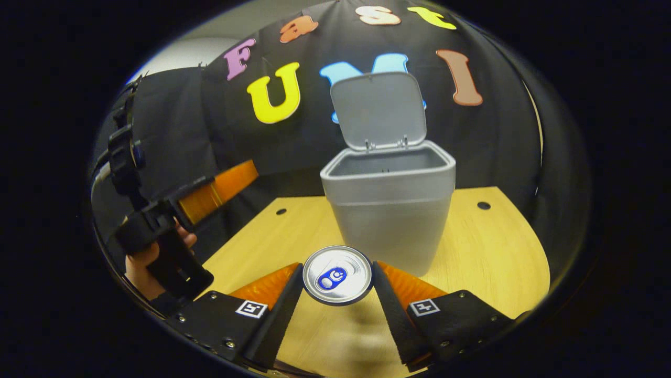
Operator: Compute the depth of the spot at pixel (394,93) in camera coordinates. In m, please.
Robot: About 0.270 meters
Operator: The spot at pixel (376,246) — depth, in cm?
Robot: About 26.4 centimeters
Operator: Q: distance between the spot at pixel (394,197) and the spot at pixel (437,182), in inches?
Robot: About 2.4 inches
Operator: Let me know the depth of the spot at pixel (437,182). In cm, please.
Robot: About 17.9 centimeters
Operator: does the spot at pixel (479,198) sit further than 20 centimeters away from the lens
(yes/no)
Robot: Yes
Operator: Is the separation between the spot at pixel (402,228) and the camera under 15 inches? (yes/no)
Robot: Yes
